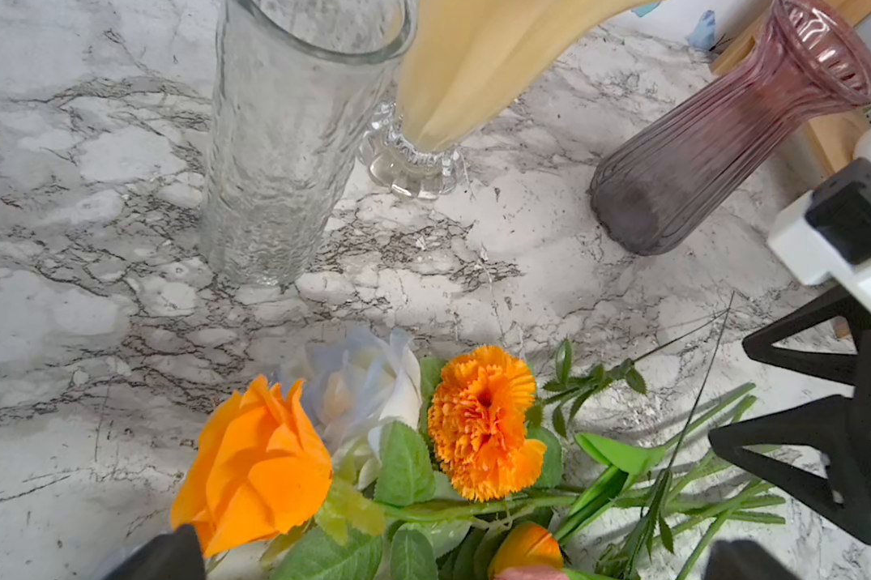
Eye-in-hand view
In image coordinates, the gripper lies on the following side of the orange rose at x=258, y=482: right.
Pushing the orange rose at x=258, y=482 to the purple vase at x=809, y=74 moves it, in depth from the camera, farther
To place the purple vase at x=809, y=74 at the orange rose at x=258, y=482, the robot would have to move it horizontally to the left in the image.
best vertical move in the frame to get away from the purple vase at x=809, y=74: down
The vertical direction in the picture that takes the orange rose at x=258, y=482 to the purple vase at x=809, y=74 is up.
